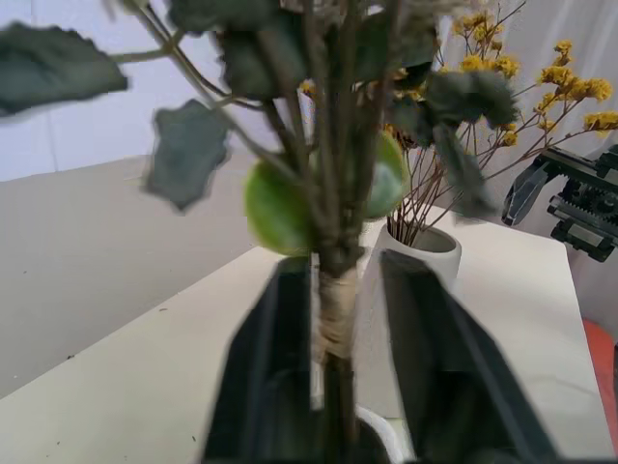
**Question:** what is distance of the surface at 90,335 to the camera
Tell me briefly.
**Answer:** The estimated depth of the surface at 90,335 from the camera is 31.4 cm.

**Question:** what is distance of the surface at 278,32 to the camera
Tell me briefly.
**Answer:** The estimated depth of the surface at 278,32 from the camera is 7.4 cm.

**Question:** what is distance of the surface at 447,246 to the camera
Tell me briefly.
**Answer:** The estimated depth of the surface at 447,246 from the camera is 26.0 cm.

**Question:** what is distance of the surface at 86,50 to the camera
Tell me briefly.
**Answer:** The estimated depth of the surface at 86,50 from the camera is 8.3 cm.

**Question:** what is distance of the surface at 402,390 to the camera
Tell me briefly.
**Answer:** The estimated depth of the surface at 402,390 from the camera is 8.1 cm.

